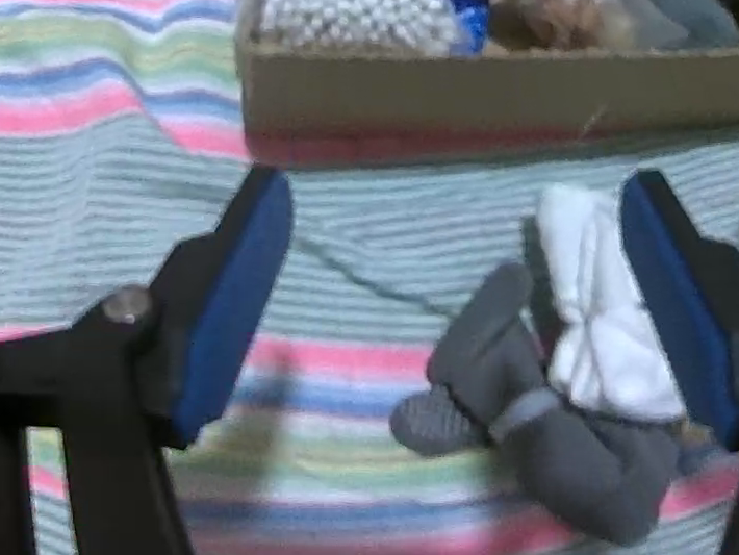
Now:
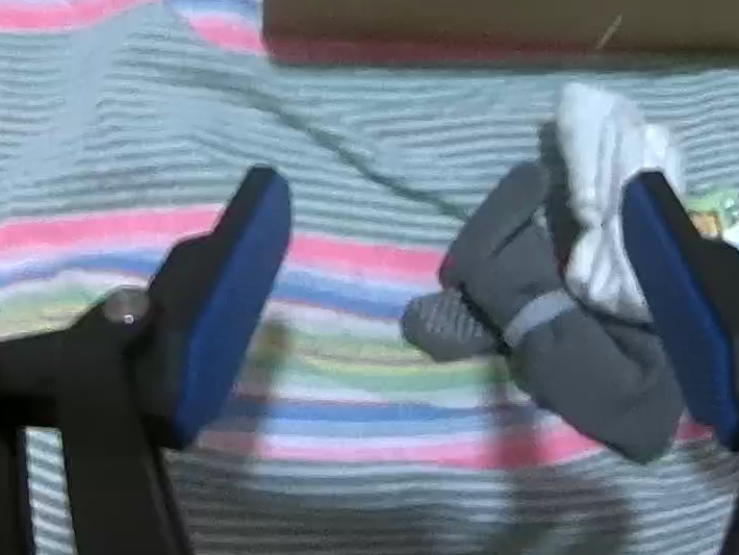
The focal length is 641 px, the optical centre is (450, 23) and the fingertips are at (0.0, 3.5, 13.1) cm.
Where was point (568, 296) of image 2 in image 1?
[552, 393]
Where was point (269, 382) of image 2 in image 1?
[262, 487]
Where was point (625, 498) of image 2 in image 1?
out of view
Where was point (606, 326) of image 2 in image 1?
[588, 421]
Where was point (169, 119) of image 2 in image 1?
[154, 233]
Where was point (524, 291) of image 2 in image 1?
[508, 390]
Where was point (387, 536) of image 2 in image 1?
out of view
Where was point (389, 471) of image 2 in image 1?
out of view
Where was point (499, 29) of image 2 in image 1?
[480, 125]
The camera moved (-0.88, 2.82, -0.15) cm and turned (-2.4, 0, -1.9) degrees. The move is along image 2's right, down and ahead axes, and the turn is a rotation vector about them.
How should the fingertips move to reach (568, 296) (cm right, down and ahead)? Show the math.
In image 1: (552, 393)
Lens distortion: too large to triangulate
Estimated depth ≈ 18.8 cm
Right of the camera ≈ 3.7 cm
Down from the camera ≈ 8.7 cm
From the fingertips = (right, down, depth) - fingertips = (3.7, 8.7, 18.8) - (0.0, 3.5, 13.1) = (3.7, 5.2, 5.7) cm
Would closing now pinch that exact spot? no
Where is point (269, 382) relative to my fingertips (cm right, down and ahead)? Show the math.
In image 1: (262, 487)
Lens distortion: too large to triangulate
Estimated depth ≈ 15.0 cm
Right of the camera ≈ -5.0 cm
Down from the camera ≈ 9.8 cm
From the fingertips = (right, down, depth) - fingertips = (-5.0, 9.8, 15.0) - (0.0, 3.5, 13.1) = (-5.0, 6.3, 1.9) cm
Would closing now pinch that exact spot? no
